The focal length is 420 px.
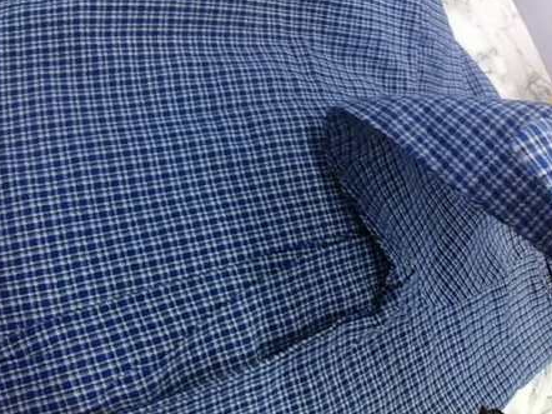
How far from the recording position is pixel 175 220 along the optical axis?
20.7cm

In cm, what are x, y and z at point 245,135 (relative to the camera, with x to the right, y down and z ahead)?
(-1.7, -4.0, 23.6)

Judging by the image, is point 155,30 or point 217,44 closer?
point 155,30

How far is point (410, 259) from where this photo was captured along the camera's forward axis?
0.862ft

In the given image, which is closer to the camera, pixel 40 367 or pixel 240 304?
pixel 40 367

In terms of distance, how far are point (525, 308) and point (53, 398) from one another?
0.375m

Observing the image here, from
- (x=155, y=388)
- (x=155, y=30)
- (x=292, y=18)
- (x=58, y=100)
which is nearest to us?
(x=155, y=388)

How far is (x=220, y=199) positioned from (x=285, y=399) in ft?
0.364

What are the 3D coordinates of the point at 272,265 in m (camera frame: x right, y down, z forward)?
(-0.002, 0.031, 0.223)

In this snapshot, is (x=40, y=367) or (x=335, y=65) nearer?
(x=40, y=367)

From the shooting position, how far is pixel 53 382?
15.6 cm

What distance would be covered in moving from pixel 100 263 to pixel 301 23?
0.203 meters

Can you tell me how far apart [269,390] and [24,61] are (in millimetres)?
215

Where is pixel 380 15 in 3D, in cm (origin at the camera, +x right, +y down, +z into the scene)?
(7.7, -14.5, 29.1)

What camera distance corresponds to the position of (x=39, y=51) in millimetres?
192

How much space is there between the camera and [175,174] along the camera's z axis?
21.5 cm

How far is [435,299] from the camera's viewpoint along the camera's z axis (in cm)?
27.4

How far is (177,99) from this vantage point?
227mm

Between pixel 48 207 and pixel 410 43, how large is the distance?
0.941 feet

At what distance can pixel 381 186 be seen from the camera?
253mm

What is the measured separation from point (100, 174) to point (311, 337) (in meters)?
0.136

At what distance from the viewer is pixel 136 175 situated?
205 millimetres

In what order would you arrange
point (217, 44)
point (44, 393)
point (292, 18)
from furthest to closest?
point (292, 18) > point (217, 44) > point (44, 393)
